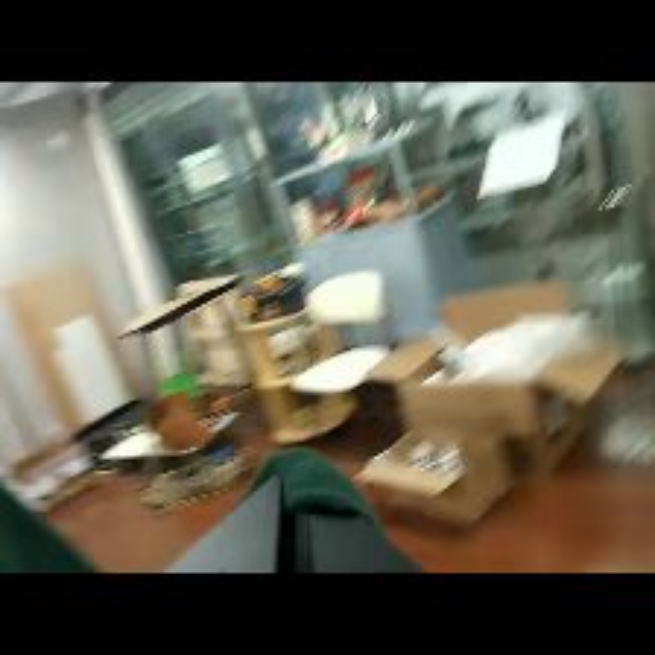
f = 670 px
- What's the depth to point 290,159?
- 305.2 centimetres, roughly.
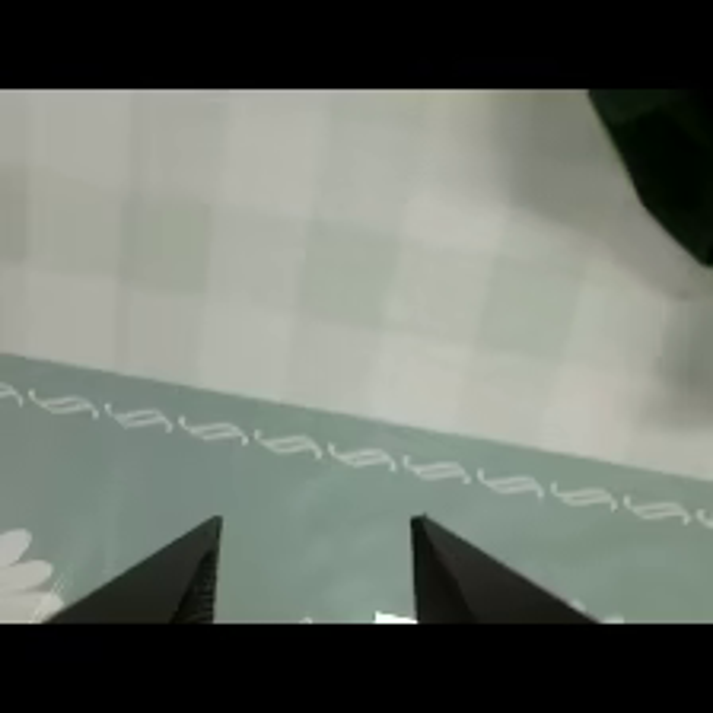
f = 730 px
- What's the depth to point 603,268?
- 31.5 centimetres, roughly.
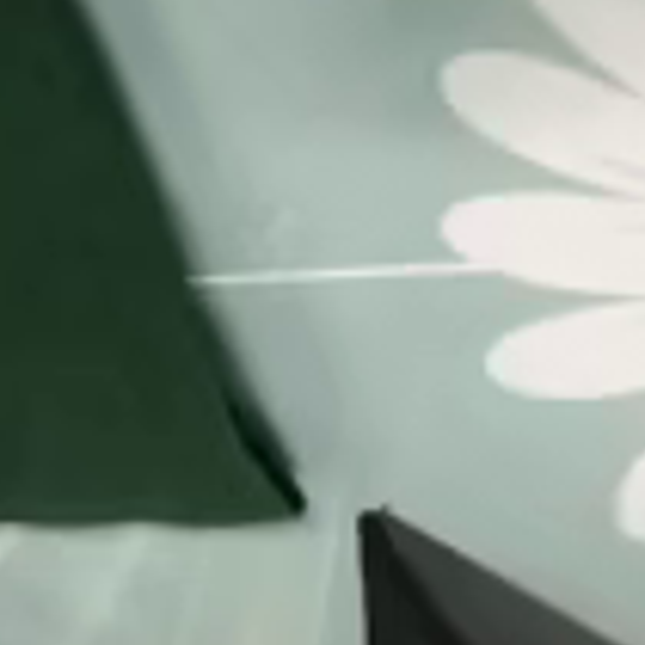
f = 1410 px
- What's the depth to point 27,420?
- 24.7 centimetres, roughly.
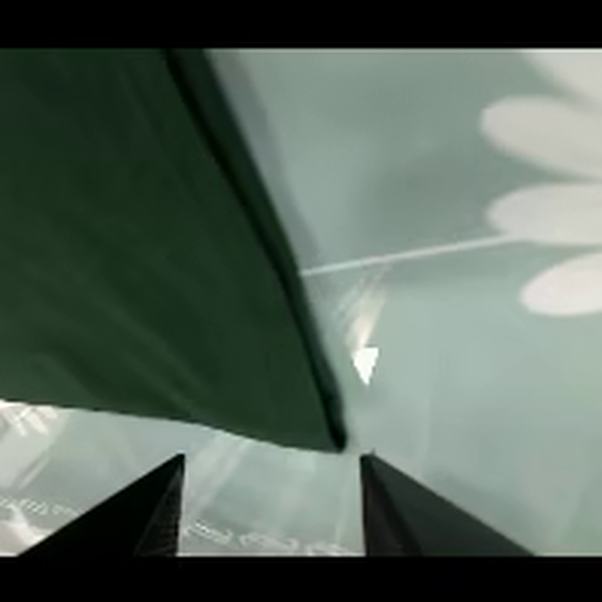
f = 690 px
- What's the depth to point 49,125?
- 21.3 centimetres, roughly.
